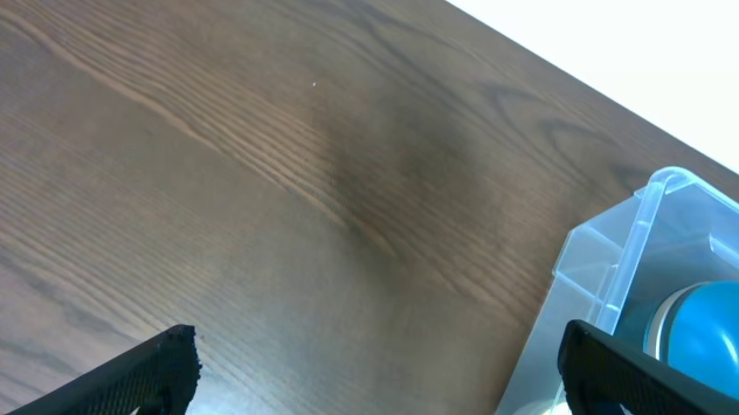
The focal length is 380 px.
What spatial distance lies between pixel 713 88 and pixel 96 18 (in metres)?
0.722

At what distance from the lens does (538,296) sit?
417mm

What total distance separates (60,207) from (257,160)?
0.188 meters

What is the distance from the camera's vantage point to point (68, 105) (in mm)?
387

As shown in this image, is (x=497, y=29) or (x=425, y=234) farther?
(x=497, y=29)

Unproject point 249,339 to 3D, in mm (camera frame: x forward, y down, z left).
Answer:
(353, 124, 112)

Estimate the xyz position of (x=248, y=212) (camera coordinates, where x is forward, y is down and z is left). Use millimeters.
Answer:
(388, 5, 123)

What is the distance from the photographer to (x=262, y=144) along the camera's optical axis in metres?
0.412

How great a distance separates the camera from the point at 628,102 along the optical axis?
0.515 meters

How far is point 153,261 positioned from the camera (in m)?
0.358

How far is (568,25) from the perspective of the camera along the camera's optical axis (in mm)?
471

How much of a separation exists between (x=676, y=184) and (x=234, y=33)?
0.476 meters

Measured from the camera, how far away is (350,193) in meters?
0.413

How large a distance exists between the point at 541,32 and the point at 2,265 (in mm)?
640

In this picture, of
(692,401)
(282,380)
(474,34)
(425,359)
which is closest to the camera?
(692,401)

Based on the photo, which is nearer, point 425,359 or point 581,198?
point 425,359

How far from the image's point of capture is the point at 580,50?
1.607ft

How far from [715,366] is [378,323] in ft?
0.989

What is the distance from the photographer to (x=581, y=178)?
0.472 metres

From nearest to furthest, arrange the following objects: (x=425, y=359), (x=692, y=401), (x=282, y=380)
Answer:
(x=692, y=401), (x=282, y=380), (x=425, y=359)

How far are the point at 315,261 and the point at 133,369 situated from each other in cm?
31.5

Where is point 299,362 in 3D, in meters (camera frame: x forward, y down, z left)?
(0.355, 0.146, 0.065)

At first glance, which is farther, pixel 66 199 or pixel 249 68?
pixel 249 68
